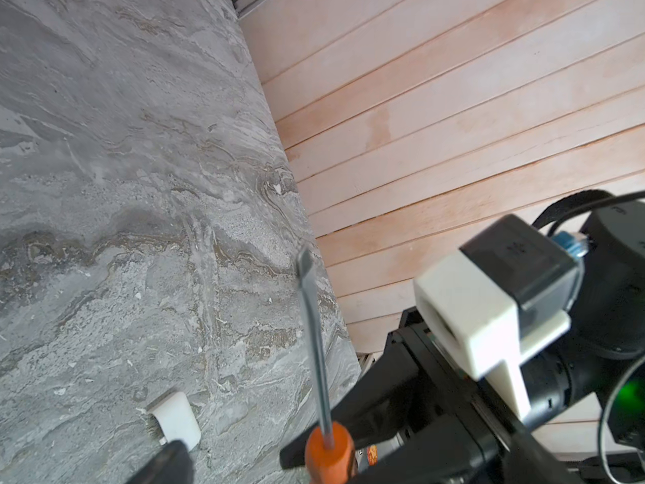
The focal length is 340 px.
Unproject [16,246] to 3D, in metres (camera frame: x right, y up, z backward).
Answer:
(-0.227, -0.004, -0.272)

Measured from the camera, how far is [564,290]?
0.364 feet

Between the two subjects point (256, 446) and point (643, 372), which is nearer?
point (643, 372)

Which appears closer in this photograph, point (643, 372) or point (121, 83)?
point (643, 372)

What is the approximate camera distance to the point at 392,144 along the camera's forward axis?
0.652 metres

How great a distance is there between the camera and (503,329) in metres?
0.106

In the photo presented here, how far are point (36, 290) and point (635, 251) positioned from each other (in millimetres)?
384

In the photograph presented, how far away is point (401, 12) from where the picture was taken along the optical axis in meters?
0.592

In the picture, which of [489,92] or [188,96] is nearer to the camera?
[188,96]

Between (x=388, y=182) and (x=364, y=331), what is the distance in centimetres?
32.4

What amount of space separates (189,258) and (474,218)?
0.496m

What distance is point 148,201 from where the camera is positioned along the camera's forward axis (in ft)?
1.247

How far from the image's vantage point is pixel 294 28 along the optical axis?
66.9 centimetres

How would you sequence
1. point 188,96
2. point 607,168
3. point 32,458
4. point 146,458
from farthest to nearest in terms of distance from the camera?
point 607,168 > point 188,96 > point 146,458 > point 32,458

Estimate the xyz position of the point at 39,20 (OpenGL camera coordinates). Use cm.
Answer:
(-25.1, 18.5, -33.6)

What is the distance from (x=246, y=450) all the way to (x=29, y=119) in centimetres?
37.0

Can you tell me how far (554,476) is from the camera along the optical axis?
0.069 m

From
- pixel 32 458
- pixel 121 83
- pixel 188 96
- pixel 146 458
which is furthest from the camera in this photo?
pixel 188 96

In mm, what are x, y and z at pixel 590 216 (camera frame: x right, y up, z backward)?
(142, 12, -170)

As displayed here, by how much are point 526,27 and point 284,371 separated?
2.031ft

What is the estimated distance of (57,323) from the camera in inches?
10.98

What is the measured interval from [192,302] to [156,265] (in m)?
0.055

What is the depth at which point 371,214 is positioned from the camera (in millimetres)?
703
